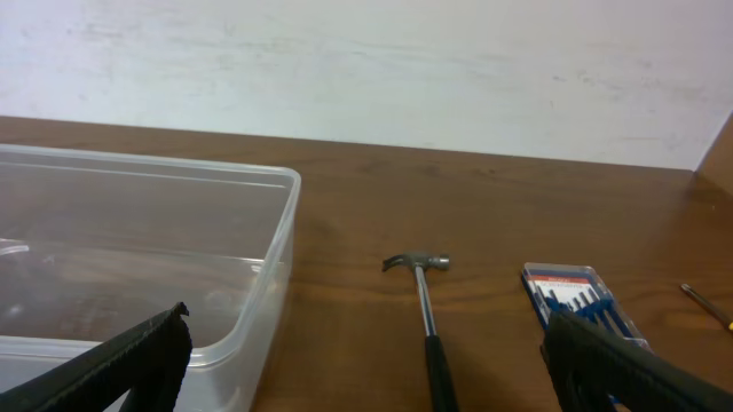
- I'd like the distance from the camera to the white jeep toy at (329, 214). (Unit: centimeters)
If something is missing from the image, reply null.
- null
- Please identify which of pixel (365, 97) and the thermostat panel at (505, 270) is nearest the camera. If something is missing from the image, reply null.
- null
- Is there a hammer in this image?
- yes
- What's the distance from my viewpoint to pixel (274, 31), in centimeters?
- around 52.3 cm
